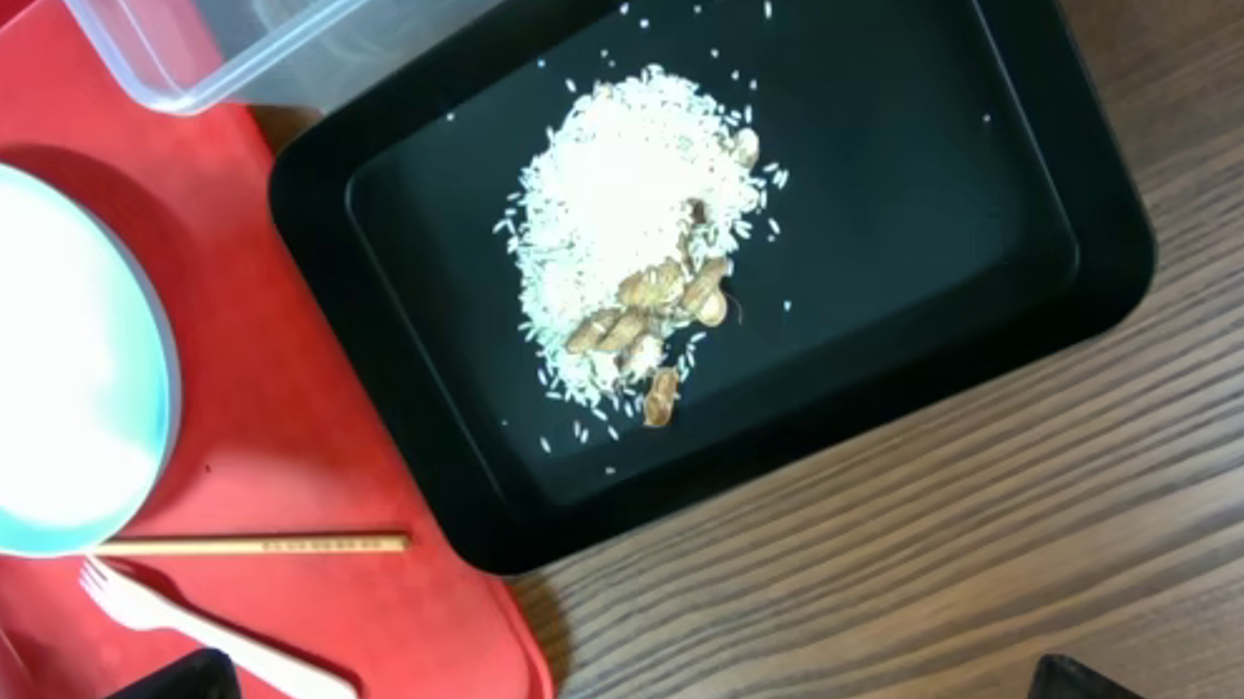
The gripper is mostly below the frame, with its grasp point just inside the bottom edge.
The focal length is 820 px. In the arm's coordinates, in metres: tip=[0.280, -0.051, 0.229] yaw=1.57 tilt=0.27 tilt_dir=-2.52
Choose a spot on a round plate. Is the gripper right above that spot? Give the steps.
Round plate: pixel (3, 348)
Going straight down, the gripper lands at: (729, 359)
Error right in the image ≈ -0.344 m
Error up in the image ≈ -0.006 m
Image right, in the arm's axes = (cos(yaw), sin(yaw)) = (cos(1.57), sin(1.57)) = (0.001, 1.000)
Image up, in the arm's axes = (-sin(yaw), cos(yaw)) = (-1.000, 0.001)
Move = error right × image right + error up × image up = -0.344 × (0.001, 1.000) + (-0.006) × (-1.000, 0.001) = (0.006, -0.344) m
Goal = tip + move = (0.280, -0.051) + (0.006, -0.344) = (0.286, -0.395) m
Distance to move = √(0.006² + (-0.344)²) = 0.344 m
Lined up (within 0.02 m)? 0.344 ≥ 0.02, so no
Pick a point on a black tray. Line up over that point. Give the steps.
Black tray: pixel (958, 257)
Going straight down, the gripper lands at: (729, 359)
Error right in the image ≈ 0.083 m
Error up in the image ≈ 0.040 m
Image right, in the arm's axes = (cos(yaw), sin(yaw)) = (cos(1.57), sin(1.57)) = (0.001, 1.000)
Image up, in the arm's axes = (-sin(yaw), cos(yaw)) = (-1.000, 0.001)
Move = error right × image right + error up × image up = 0.083 × (0.001, 1.000) + 0.040 × (-1.000, 0.001) = (-0.040, 0.083) m
Goal = tip + move = (0.280, -0.051) + (-0.040, 0.083) = (0.240, 0.032) m
Distance to move = √((-0.040)² + 0.083²) = 0.092 m
Already lined up (within 0.02 m)? 0.092 ≥ 0.02, so no
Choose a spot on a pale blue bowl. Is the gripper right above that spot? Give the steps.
Pale blue bowl: pixel (131, 406)
Going straight down, the gripper lands at: (729, 359)
Error right in the image ≈ -0.276 m
Error up in the image ≈ -0.031 m
Image right, in the arm's axes = (cos(yaw), sin(yaw)) = (cos(1.57), sin(1.57)) = (0.001, 1.000)
Image up, in the arm's axes = (-sin(yaw), cos(yaw)) = (-1.000, 0.001)
Move = error right × image right + error up × image up = -0.276 × (0.001, 1.000) + (-0.031) × (-1.000, 0.001) = (0.031, -0.276) m
Goal = tip + move = (0.280, -0.051) + (0.031, -0.276) = (0.311, -0.327) m
Distance to move = √(0.031² + (-0.276)²) = 0.278 m
Lined up (within 0.02 m)? 0.278 ≥ 0.02, so no
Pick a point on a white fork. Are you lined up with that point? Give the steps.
White fork: pixel (131, 604)
Going straight down, the gripper lands at: (729, 359)
Error right in the image ≈ -0.295 m
Error up in the image ≈ -0.135 m
Image right, in the arm's axes = (cos(yaw), sin(yaw)) = (cos(1.57), sin(1.57)) = (0.001, 1.000)
Image up, in the arm's axes = (-sin(yaw), cos(yaw)) = (-1.000, 0.001)
Move = error right × image right + error up × image up = -0.295 × (0.001, 1.000) + (-0.135) × (-1.000, 0.001) = (0.135, -0.295) m
Goal = tip + move = (0.280, -0.051) + (0.135, -0.295) = (0.415, -0.346) m
Distance to move = √(0.135² + (-0.295)²) = 0.324 m
Lined up (within 0.02 m)? 0.324 ≥ 0.02, so no
